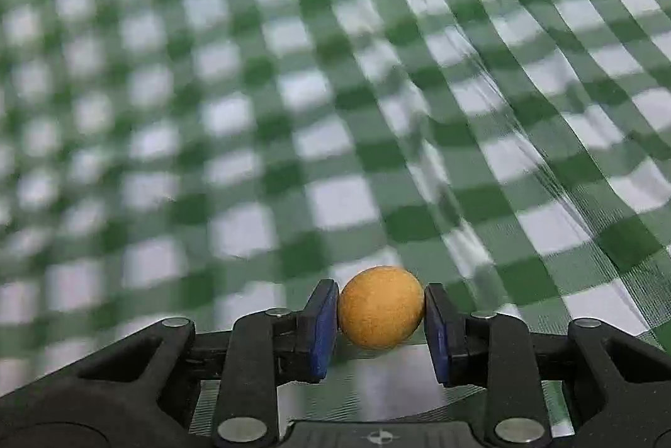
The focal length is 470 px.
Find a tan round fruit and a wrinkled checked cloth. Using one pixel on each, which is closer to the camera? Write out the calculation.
Tan round fruit: pixel (381, 302), depth ~ 12.9 cm
Wrinkled checked cloth: pixel (549, 40), depth ~ 32.7 cm
Compare the depths: 12.9 < 32.7
Answer: tan round fruit
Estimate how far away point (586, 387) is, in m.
0.073
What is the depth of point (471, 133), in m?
0.285
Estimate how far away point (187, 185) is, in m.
0.290
